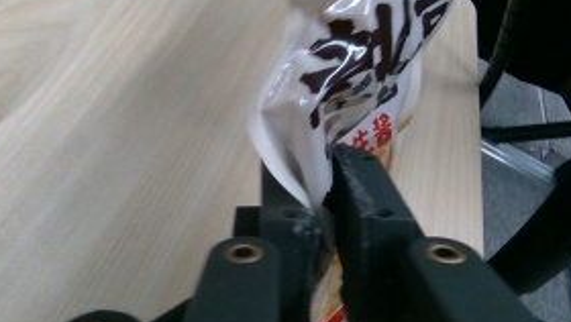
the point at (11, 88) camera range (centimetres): 17.8
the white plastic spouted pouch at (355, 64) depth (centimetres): 9.1
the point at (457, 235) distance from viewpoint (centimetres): 22.5
